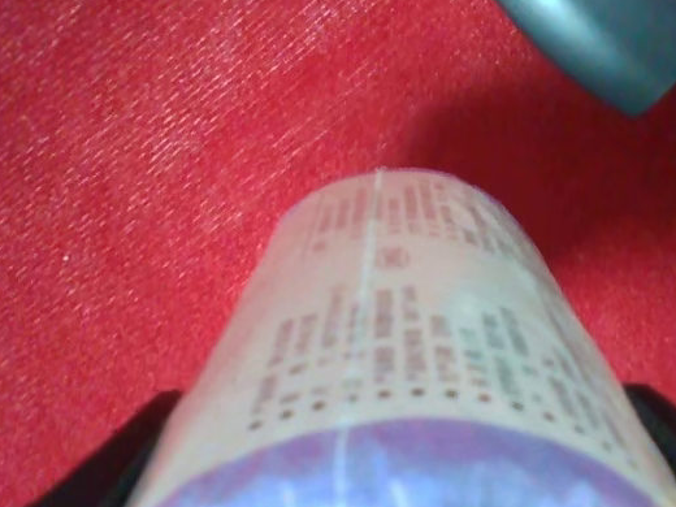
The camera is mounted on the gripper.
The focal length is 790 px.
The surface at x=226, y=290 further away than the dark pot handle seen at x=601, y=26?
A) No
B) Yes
B
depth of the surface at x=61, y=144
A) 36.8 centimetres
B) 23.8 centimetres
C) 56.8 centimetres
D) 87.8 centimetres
B
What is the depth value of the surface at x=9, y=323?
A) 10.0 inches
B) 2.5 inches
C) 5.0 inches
A
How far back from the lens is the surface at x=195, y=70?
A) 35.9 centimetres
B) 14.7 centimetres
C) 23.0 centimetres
C
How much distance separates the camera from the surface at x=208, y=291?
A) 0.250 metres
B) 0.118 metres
A
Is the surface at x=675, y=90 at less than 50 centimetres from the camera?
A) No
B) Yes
B
